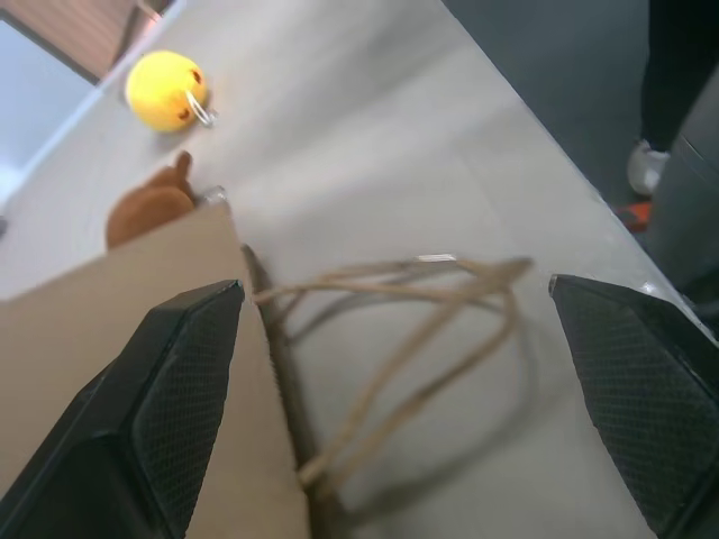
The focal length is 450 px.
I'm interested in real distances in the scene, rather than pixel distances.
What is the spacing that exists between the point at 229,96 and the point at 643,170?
0.845 m

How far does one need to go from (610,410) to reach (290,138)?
9.25 inches

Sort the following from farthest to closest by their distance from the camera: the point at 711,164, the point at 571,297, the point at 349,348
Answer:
the point at 711,164 → the point at 349,348 → the point at 571,297

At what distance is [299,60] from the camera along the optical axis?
31.4cm

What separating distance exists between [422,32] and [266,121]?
4.69 inches

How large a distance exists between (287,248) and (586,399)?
161 millimetres

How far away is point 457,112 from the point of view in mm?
194

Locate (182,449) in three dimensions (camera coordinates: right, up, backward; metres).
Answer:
(-0.027, -0.028, -0.068)

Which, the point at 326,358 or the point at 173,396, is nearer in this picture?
the point at 173,396

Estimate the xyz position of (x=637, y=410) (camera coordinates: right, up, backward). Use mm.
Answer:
(46, -24, -71)

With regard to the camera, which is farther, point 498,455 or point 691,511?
point 498,455

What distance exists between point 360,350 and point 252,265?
0.091 m

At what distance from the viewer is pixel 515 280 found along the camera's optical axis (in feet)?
0.458

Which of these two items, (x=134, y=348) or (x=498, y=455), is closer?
(x=134, y=348)

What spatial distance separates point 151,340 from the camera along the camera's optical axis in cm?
6.9

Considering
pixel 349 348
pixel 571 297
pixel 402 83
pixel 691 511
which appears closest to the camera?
pixel 691 511

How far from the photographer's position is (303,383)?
175mm

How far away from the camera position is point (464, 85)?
0.655 feet

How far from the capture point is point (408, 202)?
0.611 feet

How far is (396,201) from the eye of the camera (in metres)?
0.191

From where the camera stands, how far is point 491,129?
177 millimetres

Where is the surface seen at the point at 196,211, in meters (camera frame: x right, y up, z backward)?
(-0.075, 0.026, -0.203)

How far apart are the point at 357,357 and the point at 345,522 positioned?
55mm
